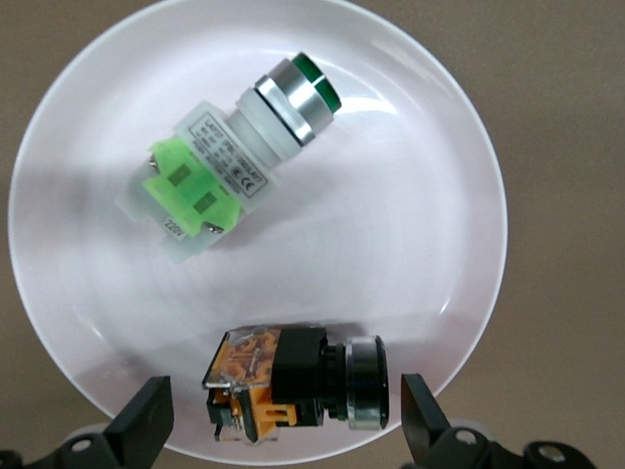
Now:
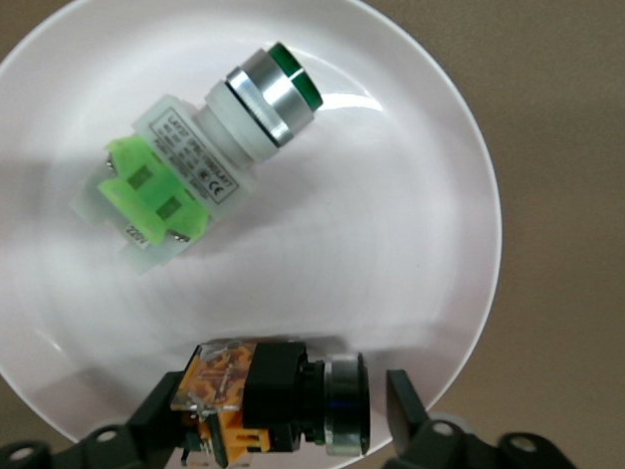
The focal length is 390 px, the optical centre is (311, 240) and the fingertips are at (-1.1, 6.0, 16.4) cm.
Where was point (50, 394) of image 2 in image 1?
[93, 377]
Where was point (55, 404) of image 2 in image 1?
[98, 386]
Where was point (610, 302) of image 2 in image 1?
[612, 291]
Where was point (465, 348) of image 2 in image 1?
[473, 335]
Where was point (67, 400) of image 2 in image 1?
[108, 383]
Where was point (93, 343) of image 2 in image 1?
[132, 331]
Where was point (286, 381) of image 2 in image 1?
[311, 361]
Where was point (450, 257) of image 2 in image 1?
[459, 248]
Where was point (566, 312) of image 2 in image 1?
[569, 302]
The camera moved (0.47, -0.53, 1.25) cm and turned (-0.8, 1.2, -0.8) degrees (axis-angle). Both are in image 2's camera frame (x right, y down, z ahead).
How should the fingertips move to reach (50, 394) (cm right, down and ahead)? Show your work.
In image 1: (93, 377)
Lens distortion: small
Corrected for the turn = (93, 377) rotated by (0.8, -1.2, 0.8) degrees = (81, 369)
Shift in x = 81 - 50 = 31 px
Pixels from centre = 81 - 311 = -230 px
Depth = (focal length · move right - pixels from centre · move ahead) / shift = (390 · 0.47 - (-230) · 1.25) / 31 = (183.3 - (-287.5)) / 31 = 470.8 / 31 = 15.2 cm
Right of the camera ≈ -10.3 cm
Down from the camera ≈ 6.1 cm
From the fingertips = (right, down, depth) - fingertips = (-10.3, 6.1, 15.2) - (-1.1, 6.0, 16.4) = (-9.2, 0.1, -1.2) cm
Between the fingers? no
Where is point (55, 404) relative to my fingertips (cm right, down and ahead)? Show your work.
In image 1: (98, 386)
Lens distortion: small
Corrected for the turn = (98, 386) rotated by (0.8, -1.2, 0.8) degrees = (86, 378)
Shift in x = 86 - 55 = 31 px
Pixels from centre = 86 - 311 = -225 px
Depth = (focal length · move right - pixels from centre · move ahead) / shift = (390 · 0.47 - (-225) · 1.25) / 31 = (183.3 - (-281.25)) / 31 = 464.55 / 31 = 15.0 cm
Right of the camera ≈ -10.0 cm
Down from the camera ≈ 6.4 cm
From the fingertips = (right, down, depth) - fingertips = (-10.0, 6.4, 15.0) - (-1.1, 6.0, 16.4) = (-8.9, 0.4, -1.4) cm
Between the fingers? no
